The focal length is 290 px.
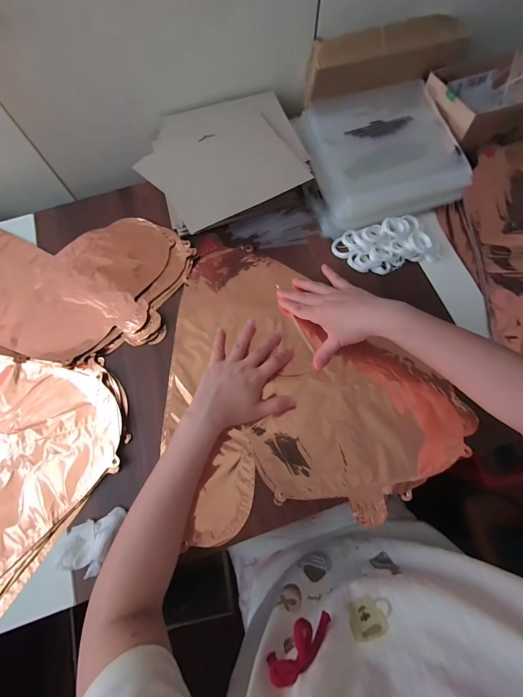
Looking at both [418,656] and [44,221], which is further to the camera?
[44,221]

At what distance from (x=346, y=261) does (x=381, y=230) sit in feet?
0.222

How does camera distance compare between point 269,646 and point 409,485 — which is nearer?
point 269,646

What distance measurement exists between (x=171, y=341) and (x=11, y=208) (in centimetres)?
38.8

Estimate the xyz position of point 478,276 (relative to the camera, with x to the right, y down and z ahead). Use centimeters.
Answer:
(32.1, -10.7, 43.3)

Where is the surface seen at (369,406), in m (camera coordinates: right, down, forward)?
(0.141, 0.076, 0.379)

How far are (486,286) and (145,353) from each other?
1.645 feet

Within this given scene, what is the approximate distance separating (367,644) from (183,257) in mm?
484

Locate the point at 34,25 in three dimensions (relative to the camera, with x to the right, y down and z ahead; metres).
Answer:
(-0.291, -0.413, 0.373)

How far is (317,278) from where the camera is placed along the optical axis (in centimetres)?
42.9

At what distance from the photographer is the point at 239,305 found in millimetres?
428

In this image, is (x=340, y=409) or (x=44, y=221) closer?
(x=340, y=409)

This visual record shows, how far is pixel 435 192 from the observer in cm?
45.1

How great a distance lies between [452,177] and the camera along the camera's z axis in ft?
1.480

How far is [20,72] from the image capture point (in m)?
0.390

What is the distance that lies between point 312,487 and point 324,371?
0.146 metres

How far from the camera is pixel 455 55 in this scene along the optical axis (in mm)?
468

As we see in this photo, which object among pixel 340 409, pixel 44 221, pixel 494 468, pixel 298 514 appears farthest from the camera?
pixel 494 468

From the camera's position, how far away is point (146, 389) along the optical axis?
38.9 centimetres

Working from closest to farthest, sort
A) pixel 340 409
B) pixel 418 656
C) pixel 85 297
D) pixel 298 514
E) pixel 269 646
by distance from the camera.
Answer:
pixel 418 656, pixel 269 646, pixel 298 514, pixel 340 409, pixel 85 297

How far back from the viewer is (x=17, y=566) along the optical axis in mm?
322

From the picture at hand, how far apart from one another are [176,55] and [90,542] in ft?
2.299

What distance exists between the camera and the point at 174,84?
1.622 feet
